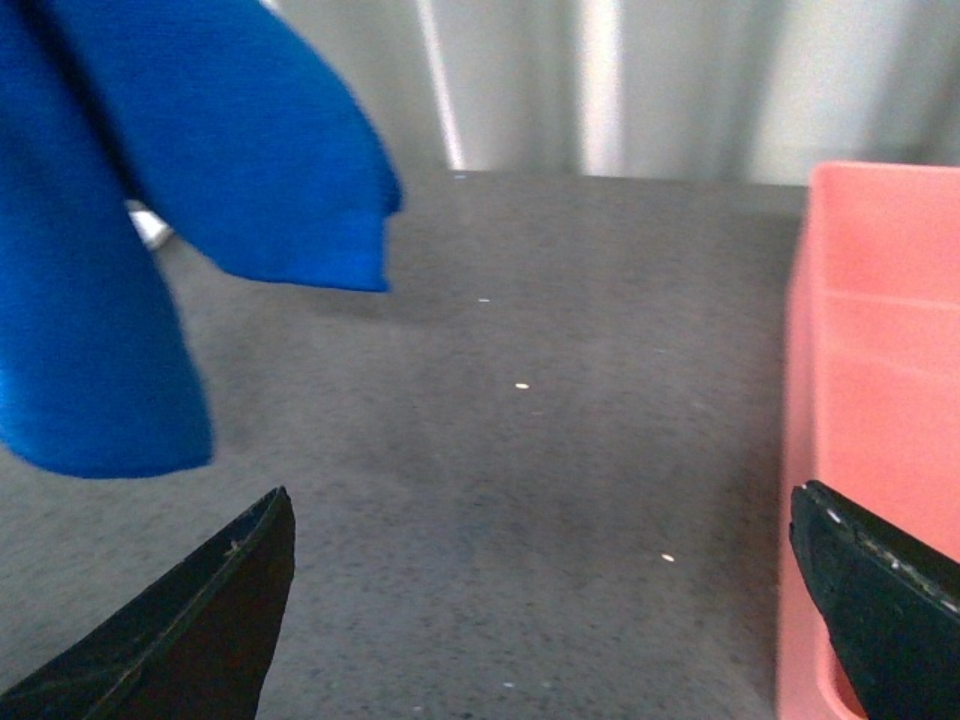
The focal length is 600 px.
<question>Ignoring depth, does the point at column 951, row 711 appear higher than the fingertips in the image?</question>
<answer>No.</answer>
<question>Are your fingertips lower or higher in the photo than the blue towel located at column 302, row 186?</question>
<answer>Lower.</answer>
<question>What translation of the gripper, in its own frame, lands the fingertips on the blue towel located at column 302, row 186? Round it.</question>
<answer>Left by 9 cm, up by 1 cm, forward by 19 cm.</answer>
